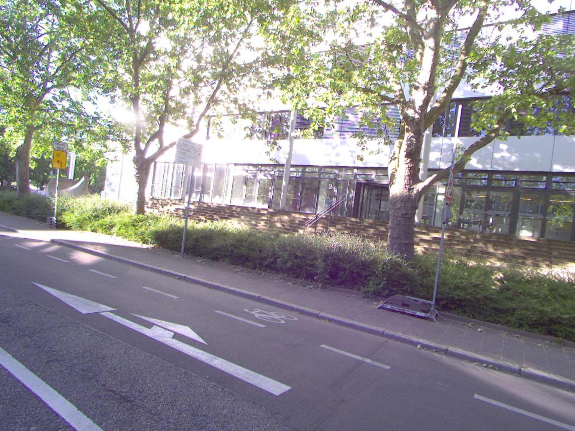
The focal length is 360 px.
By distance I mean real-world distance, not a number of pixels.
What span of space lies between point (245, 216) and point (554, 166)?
15537 mm

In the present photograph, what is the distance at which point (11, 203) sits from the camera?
18.7 meters

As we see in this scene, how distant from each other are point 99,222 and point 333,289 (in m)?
10.1

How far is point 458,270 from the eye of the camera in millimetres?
8227

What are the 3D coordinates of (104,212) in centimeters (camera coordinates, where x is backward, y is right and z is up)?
(-1515, -766, 13)

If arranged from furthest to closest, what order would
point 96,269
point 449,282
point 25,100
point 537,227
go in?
point 537,227, point 25,100, point 96,269, point 449,282

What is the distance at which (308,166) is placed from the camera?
24.5 meters

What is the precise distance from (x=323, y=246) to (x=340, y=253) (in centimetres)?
58

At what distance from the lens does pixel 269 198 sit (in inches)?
1022

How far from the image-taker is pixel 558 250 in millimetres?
12971

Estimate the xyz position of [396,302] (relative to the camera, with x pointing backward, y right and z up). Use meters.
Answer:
(-7.29, 2.22, -1.71)

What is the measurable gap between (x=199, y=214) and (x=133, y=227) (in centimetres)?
810

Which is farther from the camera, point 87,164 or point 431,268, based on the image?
point 87,164

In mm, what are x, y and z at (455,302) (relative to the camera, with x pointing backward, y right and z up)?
(-7379, 3469, -1738)

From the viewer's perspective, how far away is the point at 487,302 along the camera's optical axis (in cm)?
716

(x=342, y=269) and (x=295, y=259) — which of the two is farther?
(x=295, y=259)

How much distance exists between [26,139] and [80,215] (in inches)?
310

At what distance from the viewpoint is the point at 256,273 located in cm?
989

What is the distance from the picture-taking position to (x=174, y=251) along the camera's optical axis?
11951 mm

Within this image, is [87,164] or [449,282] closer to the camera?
[449,282]

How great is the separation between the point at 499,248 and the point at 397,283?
8.00 meters

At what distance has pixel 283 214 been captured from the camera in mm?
19742

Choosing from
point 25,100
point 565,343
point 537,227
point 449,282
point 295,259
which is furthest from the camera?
point 537,227
